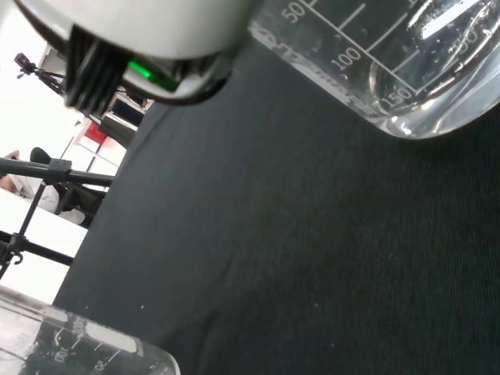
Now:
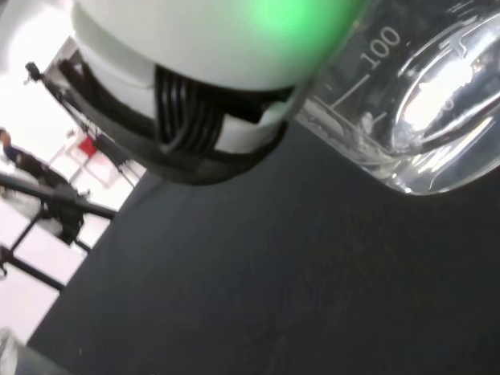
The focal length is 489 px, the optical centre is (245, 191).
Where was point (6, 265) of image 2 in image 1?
[20, 251]
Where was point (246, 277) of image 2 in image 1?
[216, 190]
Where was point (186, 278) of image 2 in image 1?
[167, 210]
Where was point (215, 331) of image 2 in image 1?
[192, 246]
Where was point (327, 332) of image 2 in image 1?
[284, 211]
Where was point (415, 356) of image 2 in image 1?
[362, 202]
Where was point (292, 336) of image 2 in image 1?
[254, 226]
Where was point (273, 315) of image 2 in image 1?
[239, 214]
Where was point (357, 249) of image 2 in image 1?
[309, 125]
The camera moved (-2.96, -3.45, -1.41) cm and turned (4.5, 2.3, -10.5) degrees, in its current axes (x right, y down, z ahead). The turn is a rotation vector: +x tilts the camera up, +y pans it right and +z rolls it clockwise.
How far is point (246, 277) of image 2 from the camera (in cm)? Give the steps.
Match in image 1: (216, 190)
Lens distortion: small
Corrected for the turn = (216, 190) rotated by (-4.5, -2.3, 10.5) degrees = (193, 221)
Shift in y = 221 - 277 = -56 px
Pixels from centre = 221 - 191 = 30 px
Depth = (focal length * move down - pixels from centre * move ahead) / shift = (489 * (-3.45) - 30 * (-1.41)) / (-56) = (-1687.05 - (-42.3)) / (-56) = -1644.75 / (-56) = 29.4 cm
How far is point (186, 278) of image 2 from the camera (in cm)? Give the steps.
Match in image 1: (167, 210)
Lens distortion: small
Corrected for the turn = (167, 210) rotated by (-4.5, -2.3, 10.5) degrees = (141, 232)
Shift in y = 232 - 278 = -46 px
Pixels from centre = 232 - 191 = 41 px
Depth = (focal length * move down - pixels from centre * move ahead) / shift = (489 * (-3.45) - 41 * (-1.41)) / (-46) = (-1687.05 - (-57.81)) / (-46) = -1629.24 / (-46) = 35.4 cm
